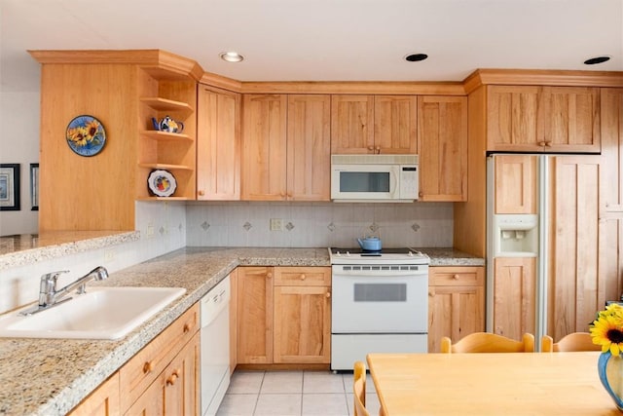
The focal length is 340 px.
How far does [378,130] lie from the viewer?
288cm

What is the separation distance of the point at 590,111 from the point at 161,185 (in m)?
3.28

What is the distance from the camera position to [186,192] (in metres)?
2.62

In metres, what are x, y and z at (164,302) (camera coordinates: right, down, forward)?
(-0.63, 0.41, 1.46)

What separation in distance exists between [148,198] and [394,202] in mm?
1911

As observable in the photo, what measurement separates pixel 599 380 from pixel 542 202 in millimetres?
1589

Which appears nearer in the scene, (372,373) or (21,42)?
(372,373)

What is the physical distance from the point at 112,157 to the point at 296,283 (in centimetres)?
156

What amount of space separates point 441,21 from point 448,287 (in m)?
1.84

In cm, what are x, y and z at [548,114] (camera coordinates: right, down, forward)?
(181, -71, 260)

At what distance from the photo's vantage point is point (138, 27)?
1.94 metres

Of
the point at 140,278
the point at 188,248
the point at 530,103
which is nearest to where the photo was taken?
the point at 140,278

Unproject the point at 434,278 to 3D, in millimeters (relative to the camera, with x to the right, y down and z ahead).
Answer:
(950, 541, 2625)

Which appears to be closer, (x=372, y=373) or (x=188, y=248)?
(x=372, y=373)

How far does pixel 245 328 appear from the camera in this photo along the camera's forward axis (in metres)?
2.65

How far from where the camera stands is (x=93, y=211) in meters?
2.27

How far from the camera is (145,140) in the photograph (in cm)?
240

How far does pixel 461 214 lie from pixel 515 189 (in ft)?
1.92

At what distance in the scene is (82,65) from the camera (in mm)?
2271

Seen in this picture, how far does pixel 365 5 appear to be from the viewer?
1.71m

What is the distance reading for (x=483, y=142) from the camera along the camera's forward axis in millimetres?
2637

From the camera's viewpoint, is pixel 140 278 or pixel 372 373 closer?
pixel 372 373

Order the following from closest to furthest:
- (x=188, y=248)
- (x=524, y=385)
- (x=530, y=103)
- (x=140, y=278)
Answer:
(x=524, y=385) < (x=140, y=278) < (x=530, y=103) < (x=188, y=248)
